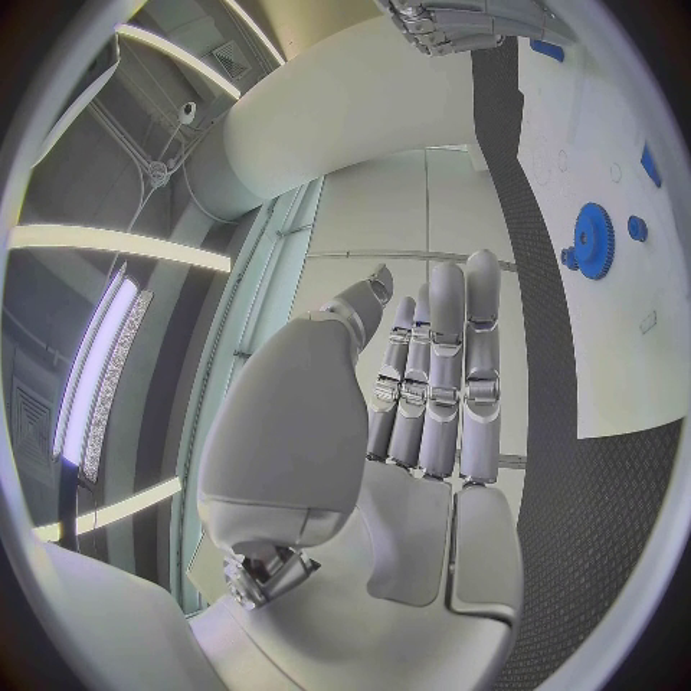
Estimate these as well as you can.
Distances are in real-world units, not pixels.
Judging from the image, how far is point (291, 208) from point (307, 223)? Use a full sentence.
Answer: A straight line from point (291, 208) to point (307, 223) would be 0.42 m long.
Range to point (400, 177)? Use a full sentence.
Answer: The camera's distance to point (400, 177) comes out to 1.28 m.
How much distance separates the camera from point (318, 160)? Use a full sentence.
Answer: The range from the camera to point (318, 160) is 1.04 m.
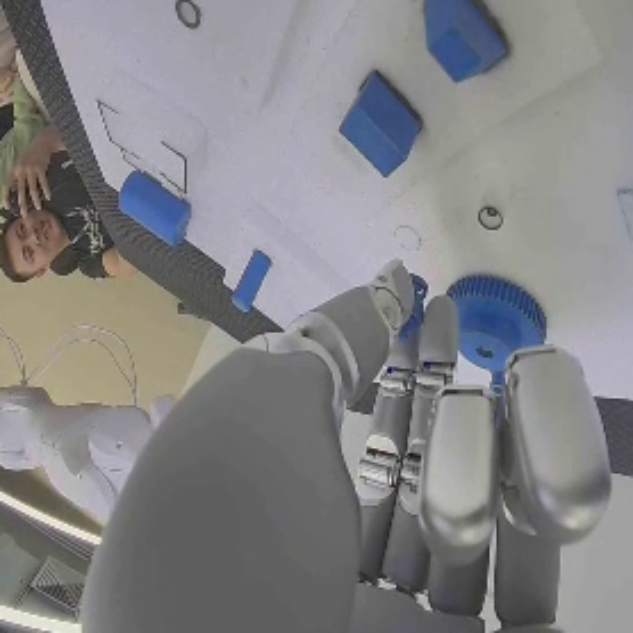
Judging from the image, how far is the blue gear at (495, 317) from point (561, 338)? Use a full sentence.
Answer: A straight line from the blue gear at (495, 317) to point (561, 338) would be 0.04 m long.
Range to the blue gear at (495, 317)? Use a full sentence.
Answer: The camera's distance to the blue gear at (495, 317) comes out to 0.14 m.
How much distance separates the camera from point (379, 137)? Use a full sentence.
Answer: The range from the camera to point (379, 137) is 0.09 m.
